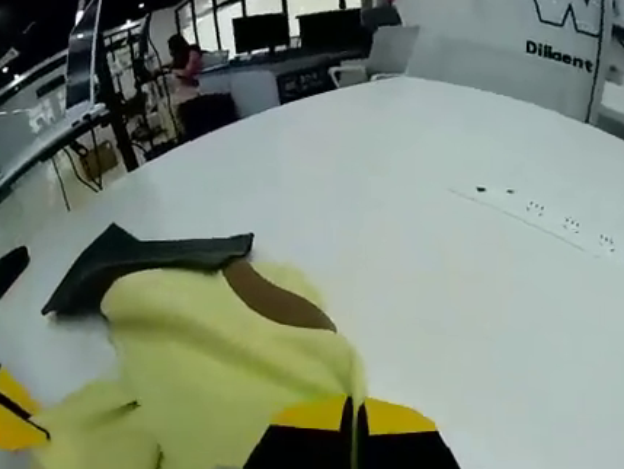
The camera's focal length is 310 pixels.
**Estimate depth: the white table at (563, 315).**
Approx. 5.9 inches

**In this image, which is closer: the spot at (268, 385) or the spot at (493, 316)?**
The spot at (268, 385)

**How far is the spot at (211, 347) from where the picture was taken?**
Approx. 5.9 inches

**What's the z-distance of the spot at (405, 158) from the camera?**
Approx. 13.8 inches

